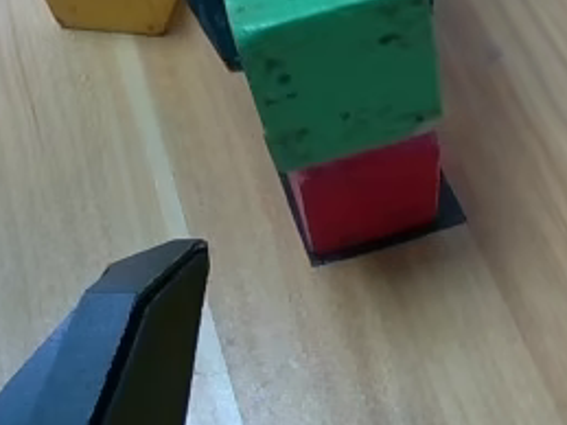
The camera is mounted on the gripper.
Comparing the green block at (329, 25) with the red block at (373, 191), the nearer to the camera is the green block.
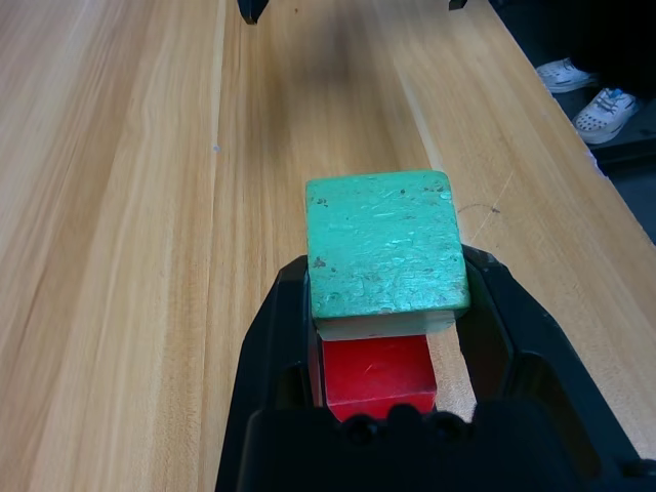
Comparing the point at (461, 29) with the red block at (376, 372), the nearer to the camera is the red block at (376, 372).
